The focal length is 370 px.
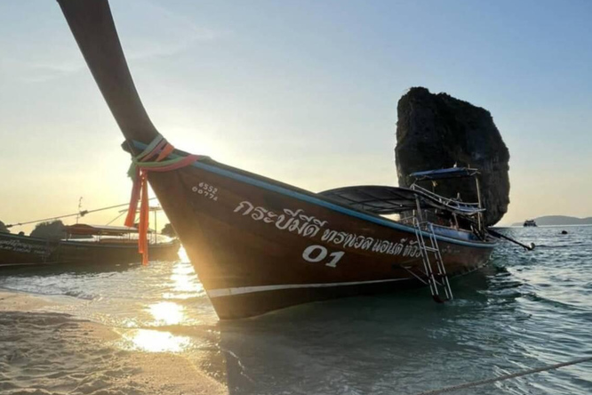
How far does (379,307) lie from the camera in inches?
278

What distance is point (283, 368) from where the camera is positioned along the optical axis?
3846mm

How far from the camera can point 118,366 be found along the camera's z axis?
143 inches

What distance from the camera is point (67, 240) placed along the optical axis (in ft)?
67.3

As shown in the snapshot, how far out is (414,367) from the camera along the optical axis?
3919 mm

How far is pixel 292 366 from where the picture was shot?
3.91 meters

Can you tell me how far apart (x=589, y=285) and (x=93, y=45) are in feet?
40.7

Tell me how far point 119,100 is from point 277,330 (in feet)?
12.8

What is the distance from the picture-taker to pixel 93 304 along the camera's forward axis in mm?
8389

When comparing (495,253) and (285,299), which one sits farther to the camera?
(495,253)

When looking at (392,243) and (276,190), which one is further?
(392,243)

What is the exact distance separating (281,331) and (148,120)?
3.56 meters

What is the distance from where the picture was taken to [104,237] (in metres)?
29.4

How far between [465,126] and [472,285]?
2487 inches

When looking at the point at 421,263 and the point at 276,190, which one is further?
the point at 421,263

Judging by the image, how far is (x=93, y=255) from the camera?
21.2m

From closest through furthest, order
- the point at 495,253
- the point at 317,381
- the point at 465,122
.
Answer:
the point at 317,381
the point at 495,253
the point at 465,122

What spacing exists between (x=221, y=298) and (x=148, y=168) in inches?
91.9

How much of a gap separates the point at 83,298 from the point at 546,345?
10.1 m

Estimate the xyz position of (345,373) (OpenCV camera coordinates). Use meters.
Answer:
(0.50, 1.78, 3.72)

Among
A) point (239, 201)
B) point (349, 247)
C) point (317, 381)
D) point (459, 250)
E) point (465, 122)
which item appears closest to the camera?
point (317, 381)

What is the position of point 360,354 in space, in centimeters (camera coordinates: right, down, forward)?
(77, 187, 438)

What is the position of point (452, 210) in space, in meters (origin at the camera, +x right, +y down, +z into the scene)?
(4.35, 0.37, 10.33)
